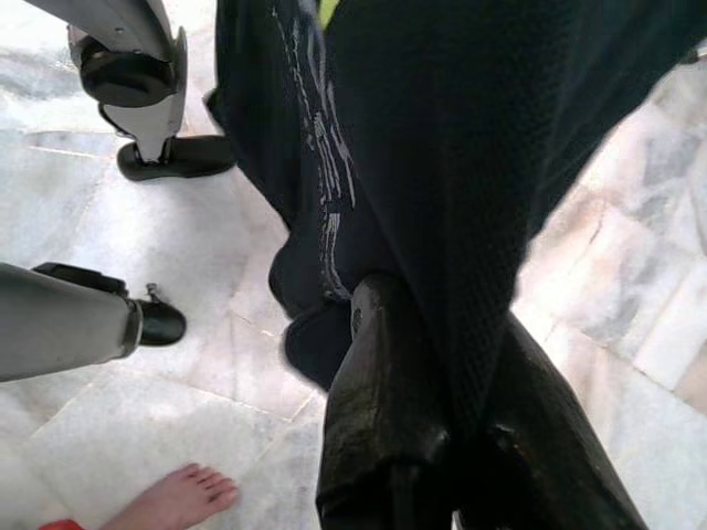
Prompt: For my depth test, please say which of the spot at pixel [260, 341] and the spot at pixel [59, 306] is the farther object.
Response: The spot at pixel [260, 341]

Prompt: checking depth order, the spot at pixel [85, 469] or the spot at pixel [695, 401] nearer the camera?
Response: The spot at pixel [85, 469]

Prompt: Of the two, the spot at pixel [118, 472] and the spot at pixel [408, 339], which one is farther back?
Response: The spot at pixel [118, 472]

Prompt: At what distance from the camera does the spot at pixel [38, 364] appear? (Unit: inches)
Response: Approx. 11.6 inches

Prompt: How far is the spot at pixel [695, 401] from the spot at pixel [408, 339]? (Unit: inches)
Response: Approx. 43.2 inches

